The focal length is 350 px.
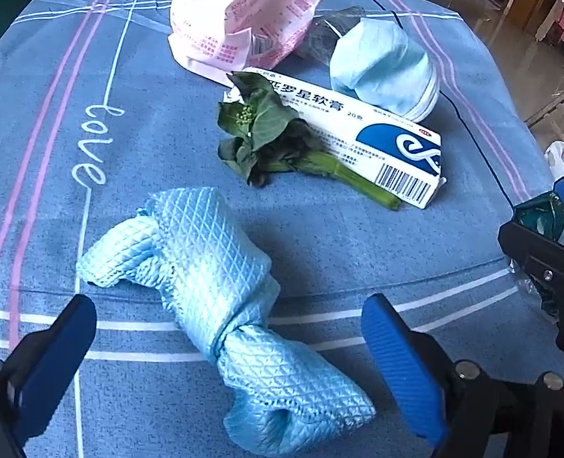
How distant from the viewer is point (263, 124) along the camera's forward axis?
168 mm

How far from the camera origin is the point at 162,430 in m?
0.12

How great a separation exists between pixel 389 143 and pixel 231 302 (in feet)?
0.44

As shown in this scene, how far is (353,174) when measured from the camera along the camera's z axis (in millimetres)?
191

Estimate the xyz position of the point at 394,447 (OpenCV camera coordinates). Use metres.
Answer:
(0.054, 0.098, 0.129)

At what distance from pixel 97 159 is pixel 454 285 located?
0.21 meters

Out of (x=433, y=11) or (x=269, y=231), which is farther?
(x=433, y=11)

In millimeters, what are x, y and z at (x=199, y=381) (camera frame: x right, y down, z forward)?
(-31, 62, 129)

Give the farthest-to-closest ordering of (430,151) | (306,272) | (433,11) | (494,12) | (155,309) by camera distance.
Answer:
(494,12)
(433,11)
(430,151)
(306,272)
(155,309)

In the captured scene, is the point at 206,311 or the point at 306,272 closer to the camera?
the point at 206,311

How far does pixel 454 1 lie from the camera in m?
2.37

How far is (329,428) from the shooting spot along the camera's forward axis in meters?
0.11

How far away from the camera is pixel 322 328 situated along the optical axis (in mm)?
152

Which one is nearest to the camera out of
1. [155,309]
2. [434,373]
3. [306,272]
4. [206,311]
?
[434,373]

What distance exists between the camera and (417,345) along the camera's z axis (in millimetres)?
88

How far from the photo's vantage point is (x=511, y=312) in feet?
0.59

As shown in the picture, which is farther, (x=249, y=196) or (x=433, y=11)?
(x=433, y=11)

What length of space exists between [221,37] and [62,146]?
0.12 m

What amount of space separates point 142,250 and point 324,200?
10.4 cm

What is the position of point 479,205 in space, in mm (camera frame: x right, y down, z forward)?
(142, -14, 219)

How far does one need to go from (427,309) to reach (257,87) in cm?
14.8

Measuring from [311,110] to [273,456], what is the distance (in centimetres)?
17.4

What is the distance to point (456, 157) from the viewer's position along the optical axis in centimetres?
23.9
